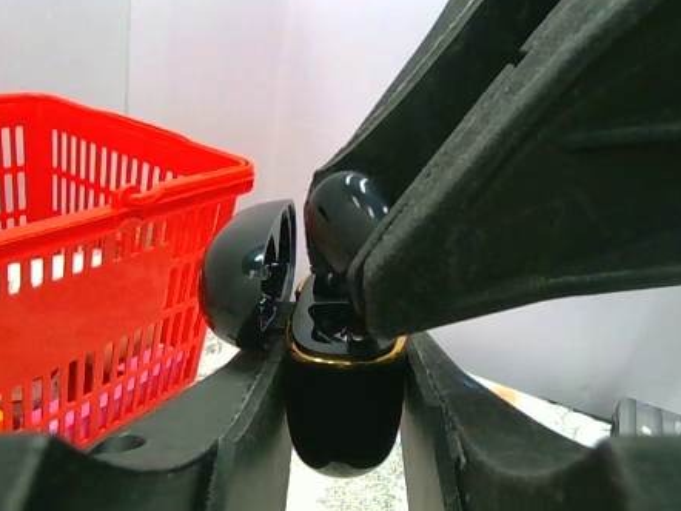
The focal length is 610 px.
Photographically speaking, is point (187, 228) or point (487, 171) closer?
point (487, 171)

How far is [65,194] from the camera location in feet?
2.229

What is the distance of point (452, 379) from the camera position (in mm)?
101

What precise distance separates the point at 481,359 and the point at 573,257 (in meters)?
0.712

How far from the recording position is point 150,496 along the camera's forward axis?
1.86 inches

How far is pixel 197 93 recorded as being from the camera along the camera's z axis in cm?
81.8

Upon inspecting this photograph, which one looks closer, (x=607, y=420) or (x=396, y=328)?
(x=396, y=328)

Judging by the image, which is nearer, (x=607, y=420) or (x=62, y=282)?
(x=62, y=282)

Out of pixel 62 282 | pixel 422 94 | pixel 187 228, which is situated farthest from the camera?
pixel 187 228

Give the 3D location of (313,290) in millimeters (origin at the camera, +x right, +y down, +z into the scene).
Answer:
(-5, 7, 120)

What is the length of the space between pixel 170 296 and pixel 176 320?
3.4 centimetres

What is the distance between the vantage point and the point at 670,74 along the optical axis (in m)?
0.080

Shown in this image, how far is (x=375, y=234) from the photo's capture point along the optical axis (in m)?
0.084

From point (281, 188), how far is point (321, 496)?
424 millimetres

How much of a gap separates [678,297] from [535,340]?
16.7cm

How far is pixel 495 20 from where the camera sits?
99 millimetres

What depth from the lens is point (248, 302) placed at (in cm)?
10.5

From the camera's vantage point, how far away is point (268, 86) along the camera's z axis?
0.773m

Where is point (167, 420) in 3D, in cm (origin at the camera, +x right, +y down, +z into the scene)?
(-2.4, 2.3, 8.4)

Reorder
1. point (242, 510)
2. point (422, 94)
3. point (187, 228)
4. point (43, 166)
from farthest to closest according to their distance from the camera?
point (43, 166) → point (187, 228) → point (422, 94) → point (242, 510)

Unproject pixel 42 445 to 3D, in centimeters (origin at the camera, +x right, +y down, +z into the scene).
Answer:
(-1.7, 1.1, 3.4)

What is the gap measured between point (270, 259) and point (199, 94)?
753mm
